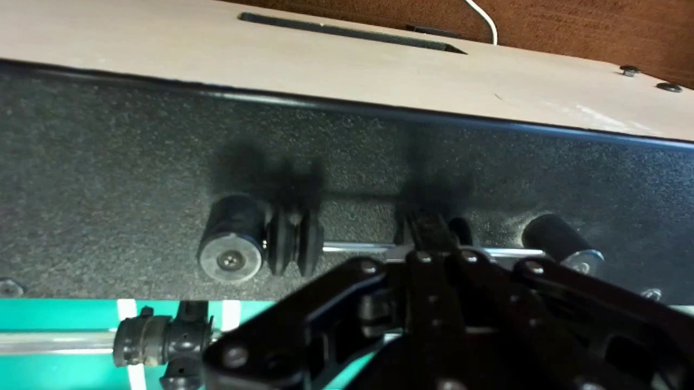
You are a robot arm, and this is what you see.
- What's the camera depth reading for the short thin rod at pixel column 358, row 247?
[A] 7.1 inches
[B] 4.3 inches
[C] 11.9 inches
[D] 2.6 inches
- [A]
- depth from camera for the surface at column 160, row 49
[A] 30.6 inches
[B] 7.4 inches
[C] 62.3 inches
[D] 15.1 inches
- [B]
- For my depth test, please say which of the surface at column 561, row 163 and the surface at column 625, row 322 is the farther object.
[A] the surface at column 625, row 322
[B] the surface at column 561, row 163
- [B]
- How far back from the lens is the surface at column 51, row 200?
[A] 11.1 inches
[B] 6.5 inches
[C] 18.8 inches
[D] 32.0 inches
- [B]
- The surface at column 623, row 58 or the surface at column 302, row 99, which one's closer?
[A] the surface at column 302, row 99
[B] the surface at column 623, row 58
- [A]
